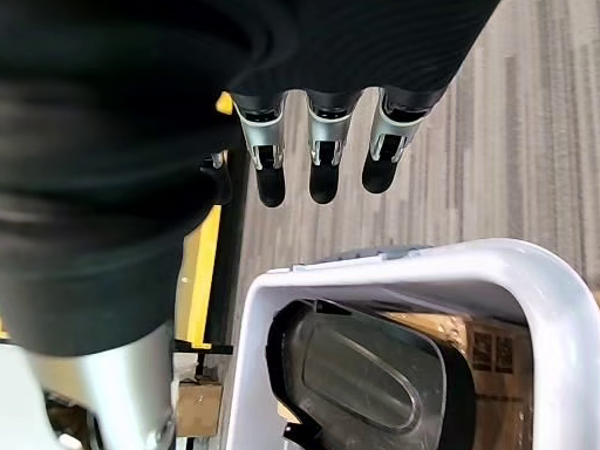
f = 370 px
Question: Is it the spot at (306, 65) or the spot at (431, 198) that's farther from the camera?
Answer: The spot at (431, 198).

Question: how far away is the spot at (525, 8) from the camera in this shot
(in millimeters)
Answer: 696 mm.

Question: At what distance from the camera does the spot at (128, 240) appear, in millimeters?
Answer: 61 mm.

